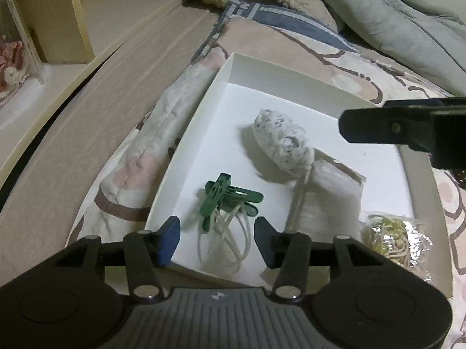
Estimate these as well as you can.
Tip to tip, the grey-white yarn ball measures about 8.0cm.
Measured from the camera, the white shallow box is 27.1cm away.
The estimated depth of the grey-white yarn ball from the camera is 22.3cm.
